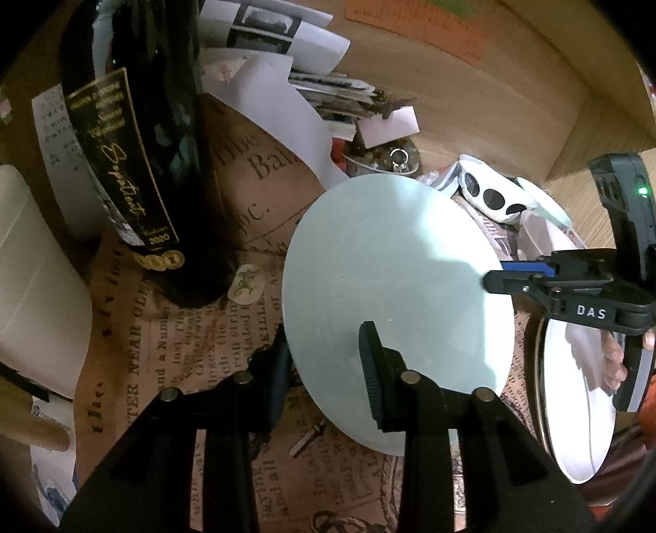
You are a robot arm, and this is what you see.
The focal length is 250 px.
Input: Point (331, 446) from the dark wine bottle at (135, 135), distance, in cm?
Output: Approximately 17.4 cm.
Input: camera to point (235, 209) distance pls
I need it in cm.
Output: Approximately 16.4 cm.
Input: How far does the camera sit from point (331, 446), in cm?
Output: Approximately 11.2 cm.
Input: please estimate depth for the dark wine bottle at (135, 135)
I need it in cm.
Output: Approximately 6.6 cm.
